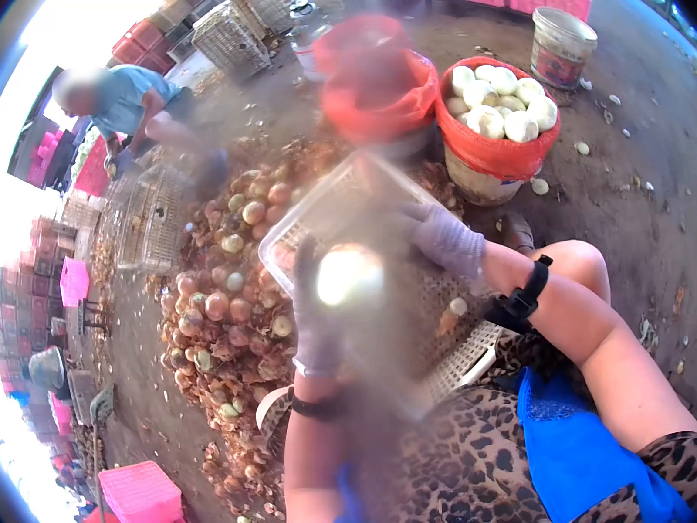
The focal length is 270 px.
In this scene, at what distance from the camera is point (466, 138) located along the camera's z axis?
470 millimetres

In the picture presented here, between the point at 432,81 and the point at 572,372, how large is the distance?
2.099 feet

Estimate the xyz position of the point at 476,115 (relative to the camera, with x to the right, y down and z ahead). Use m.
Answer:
(0.268, -0.316, 0.465)

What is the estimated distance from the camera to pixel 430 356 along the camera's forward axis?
2.273ft

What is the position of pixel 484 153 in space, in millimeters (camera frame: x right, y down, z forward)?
(277, -226, 470)

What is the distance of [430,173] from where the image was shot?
0.771 m

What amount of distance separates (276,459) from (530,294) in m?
0.435

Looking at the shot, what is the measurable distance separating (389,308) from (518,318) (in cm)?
48.0

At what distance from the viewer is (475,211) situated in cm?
75.7

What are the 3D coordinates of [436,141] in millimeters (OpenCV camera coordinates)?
(257, -361, 711)

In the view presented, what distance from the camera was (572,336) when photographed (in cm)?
22.2

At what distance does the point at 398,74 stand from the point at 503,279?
26.57 inches

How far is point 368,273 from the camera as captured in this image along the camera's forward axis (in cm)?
29.7

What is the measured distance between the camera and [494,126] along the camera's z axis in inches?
17.58

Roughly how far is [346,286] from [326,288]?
27 millimetres

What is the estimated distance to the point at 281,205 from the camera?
3.180ft

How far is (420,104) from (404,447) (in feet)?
2.070

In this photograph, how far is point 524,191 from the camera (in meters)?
0.747
